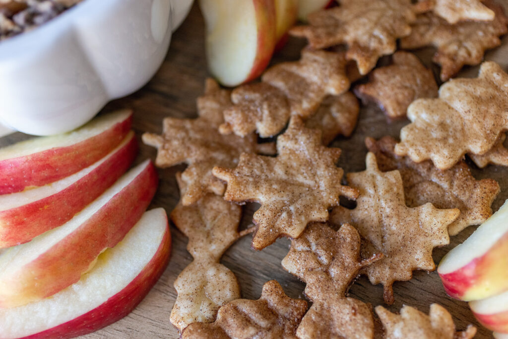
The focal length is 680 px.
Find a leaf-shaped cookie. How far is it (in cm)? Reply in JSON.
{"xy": [206, 255], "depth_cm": 29.6}
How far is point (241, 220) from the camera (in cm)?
30.7
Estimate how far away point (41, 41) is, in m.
0.249
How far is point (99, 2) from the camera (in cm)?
25.5
